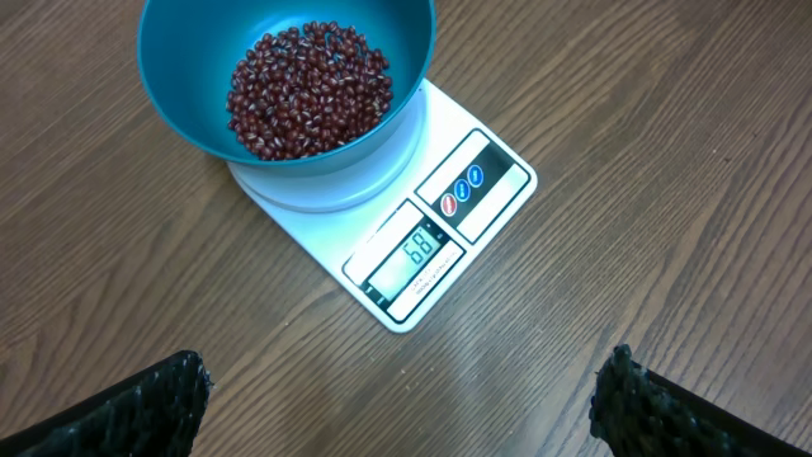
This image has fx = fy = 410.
Query: what move, relative to the hand itself, reaches the bowl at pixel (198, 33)
In mm, please.
Result: left 136 / up 70 / forward 223
Query: Need depth of the scale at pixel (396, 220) from the camera. In mm, please. Leave out the unit.
Result: 282
Query: how much do we shift the wrist sideways to center the fingers on the display
In mm, please.
Result: right 8
Query: sideways offset the scale vs gripper
In mm, please.
Result: left 8
